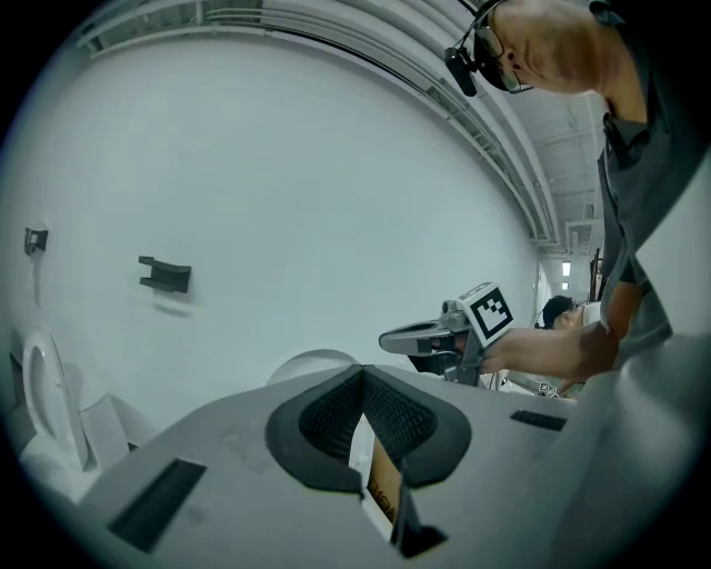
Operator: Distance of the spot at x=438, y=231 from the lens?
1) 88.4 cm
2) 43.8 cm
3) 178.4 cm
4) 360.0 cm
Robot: 1
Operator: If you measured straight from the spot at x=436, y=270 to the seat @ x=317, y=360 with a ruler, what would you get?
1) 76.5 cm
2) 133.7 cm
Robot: 1
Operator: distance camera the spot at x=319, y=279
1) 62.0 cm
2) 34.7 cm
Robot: 1
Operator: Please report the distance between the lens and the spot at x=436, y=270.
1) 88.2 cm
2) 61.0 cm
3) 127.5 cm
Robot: 1
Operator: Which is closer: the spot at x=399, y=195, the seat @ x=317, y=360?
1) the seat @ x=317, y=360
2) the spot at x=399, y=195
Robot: 1
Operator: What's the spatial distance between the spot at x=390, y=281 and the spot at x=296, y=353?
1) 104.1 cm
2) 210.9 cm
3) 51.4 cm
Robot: 3
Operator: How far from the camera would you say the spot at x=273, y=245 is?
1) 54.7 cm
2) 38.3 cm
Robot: 1
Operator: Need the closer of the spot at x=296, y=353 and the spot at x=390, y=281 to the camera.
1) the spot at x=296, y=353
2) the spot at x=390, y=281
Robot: 1
